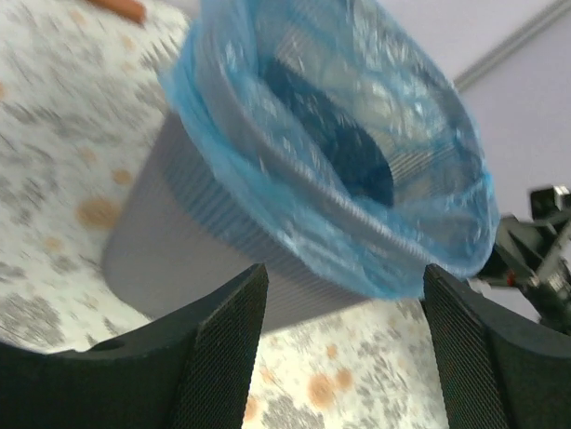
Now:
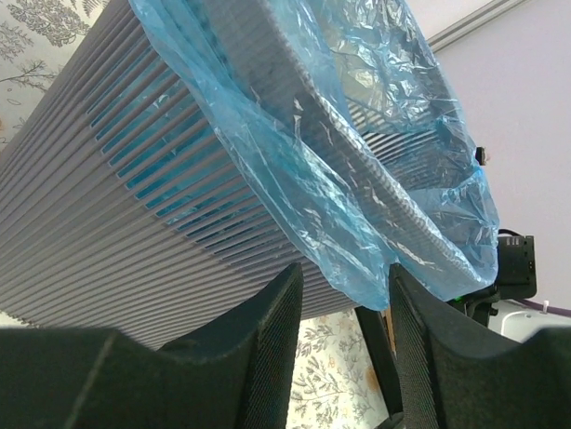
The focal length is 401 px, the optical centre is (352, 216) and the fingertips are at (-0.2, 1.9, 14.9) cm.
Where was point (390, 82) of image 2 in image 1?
[406, 110]
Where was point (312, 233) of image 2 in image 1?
[289, 234]
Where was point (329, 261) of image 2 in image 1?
[309, 255]
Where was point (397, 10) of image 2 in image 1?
[402, 49]
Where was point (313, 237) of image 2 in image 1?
[290, 237]
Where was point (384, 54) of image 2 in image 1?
[397, 87]
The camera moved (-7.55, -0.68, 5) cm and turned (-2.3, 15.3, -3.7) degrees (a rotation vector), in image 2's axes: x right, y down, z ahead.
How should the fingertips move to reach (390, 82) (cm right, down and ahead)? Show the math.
In image 1: (406, 110)
Lens distortion: small
Without the rotation = (406, 110) rotated by (2.3, -15.3, 3.7) degrees = (306, 93)
Shift in x = 306 - 390 = -84 px
Pixels from centre = 306 - 352 = -46 px
Depth = (focal length * move right - pixels from centre * move ahead) / shift = (401 * (-7.55) - (-46) * 5) / (-84) = (-3027.55 - (-230)) / (-84) = -2797.55 / (-84) = 33.3 cm
Right of the camera = (x - centre x) * depth / focal length = (390 - 352) * 33.3 / 401 = 3.2 cm
Down from the camera = (y - centre y) * depth / focal length = (82 - 216) * 33.3 / 401 = -11.1 cm
From the fingertips = (right, down, depth) - fingertips = (3.2, -11.1, 33.3) - (-0.2, 1.9, 14.9) = (3.4, -13.0, 18.4) cm
Is that point where the fingertips would close? no
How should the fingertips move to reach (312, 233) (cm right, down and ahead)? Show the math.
In image 1: (289, 234)
Lens distortion: small
Without the rotation = (289, 234) rotated by (2.3, -15.3, 3.7) degrees = (171, 211)
Shift in x = 171 - 312 = -141 px
Pixels from centre = 171 - 352 = -181 px
Depth = (focal length * move right - pixels from centre * move ahead) / shift = (401 * (-7.55) - (-181) * 5) / (-141) = (-3027.55 - (-905)) / (-141) = -2122.55 / (-141) = 15.1 cm
Right of the camera = (x - centre x) * depth / focal length = (312 - 352) * 15.1 / 401 = -1.5 cm
Down from the camera = (y - centre y) * depth / focal length = (233 - 216) * 15.1 / 401 = 0.6 cm
From the fingertips = (right, down, depth) - fingertips = (-1.5, 0.6, 15.1) - (-0.2, 1.9, 14.9) = (-1.3, -1.3, 0.2) cm
Is that point where the fingertips would close? maybe
